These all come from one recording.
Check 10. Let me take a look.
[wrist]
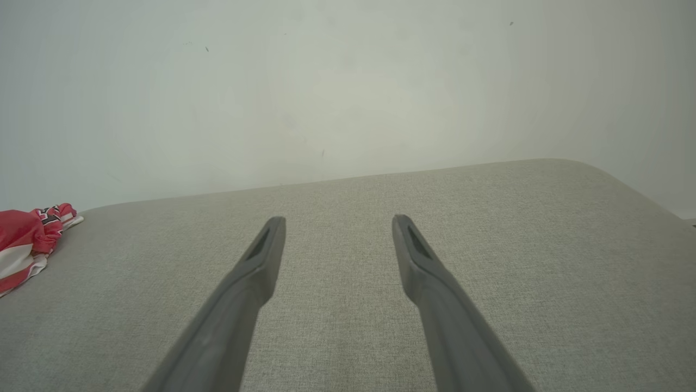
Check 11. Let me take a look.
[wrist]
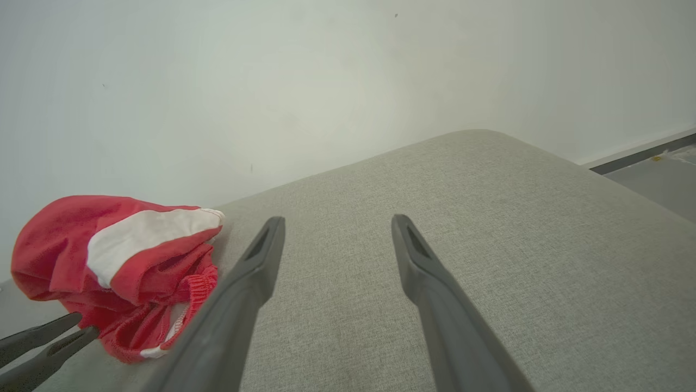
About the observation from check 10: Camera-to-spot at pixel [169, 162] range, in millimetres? approximately 652 mm
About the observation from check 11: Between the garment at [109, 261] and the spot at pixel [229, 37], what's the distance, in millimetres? approximately 459 mm
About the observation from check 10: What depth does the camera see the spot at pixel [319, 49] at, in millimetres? approximately 500 mm
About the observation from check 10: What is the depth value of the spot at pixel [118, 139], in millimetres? approximately 632 mm
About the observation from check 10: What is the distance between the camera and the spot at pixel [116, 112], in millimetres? approximately 599 mm
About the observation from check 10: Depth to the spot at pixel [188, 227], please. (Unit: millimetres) approximately 388 mm
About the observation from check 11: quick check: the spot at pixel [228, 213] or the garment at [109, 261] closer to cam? the garment at [109, 261]
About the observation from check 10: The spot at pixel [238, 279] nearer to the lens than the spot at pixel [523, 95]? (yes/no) yes
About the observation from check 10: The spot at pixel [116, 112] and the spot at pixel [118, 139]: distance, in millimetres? approximately 65 mm
